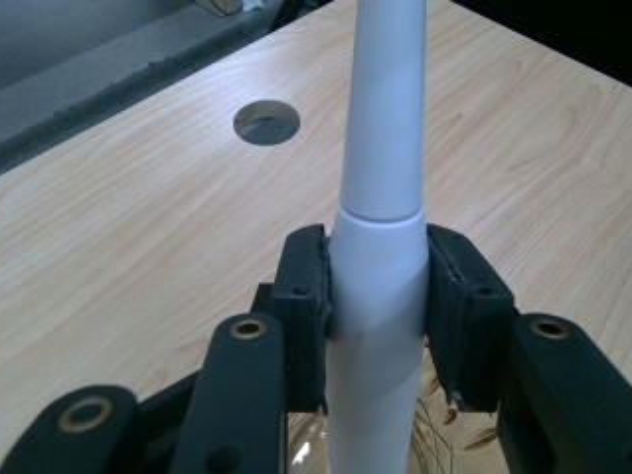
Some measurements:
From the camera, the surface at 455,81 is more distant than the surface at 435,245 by 10.0 inches.
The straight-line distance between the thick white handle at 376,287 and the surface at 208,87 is 11.8 inches.
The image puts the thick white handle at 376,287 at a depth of 3.5 inches.
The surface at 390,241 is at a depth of 3.4 inches.
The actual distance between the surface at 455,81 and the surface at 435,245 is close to 11.8 inches.
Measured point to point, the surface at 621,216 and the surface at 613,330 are 3.5 inches apart.
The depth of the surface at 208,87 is 13.4 inches.
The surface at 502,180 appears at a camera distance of 11.5 inches.
